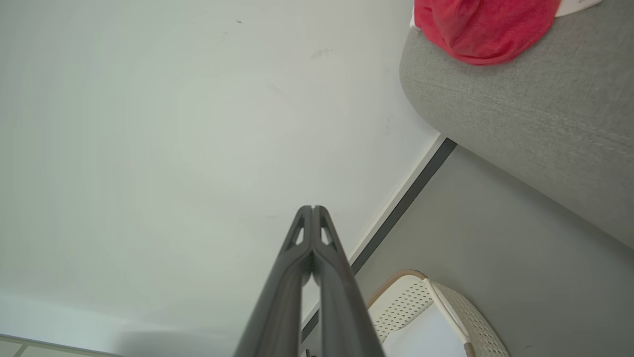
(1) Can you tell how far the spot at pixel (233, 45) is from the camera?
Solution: approximately 46.8 centimeters
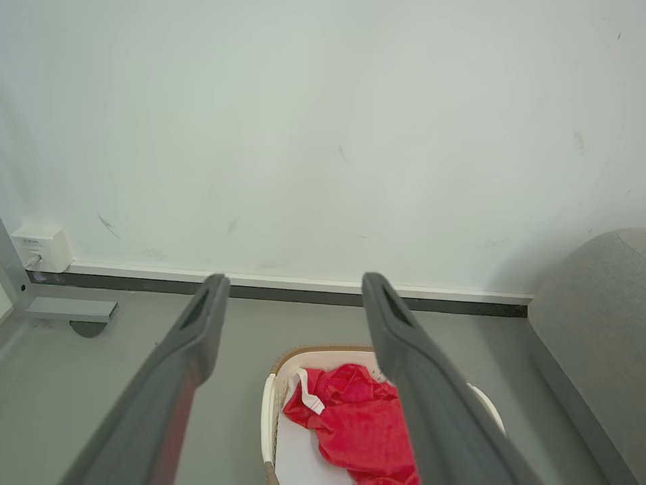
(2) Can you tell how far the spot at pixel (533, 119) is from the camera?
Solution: approximately 60.6 centimeters
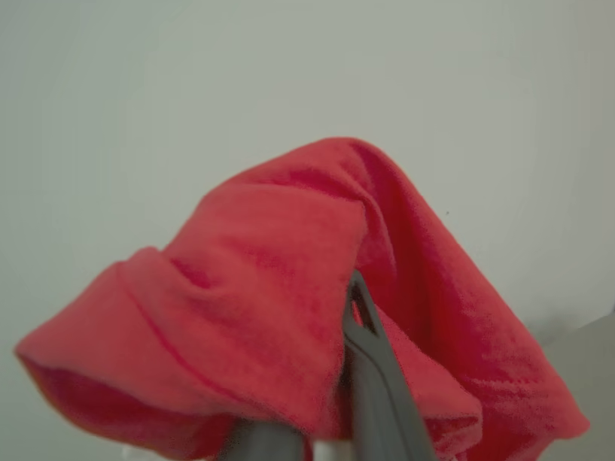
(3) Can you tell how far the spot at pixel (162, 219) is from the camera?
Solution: approximately 30.3 centimeters
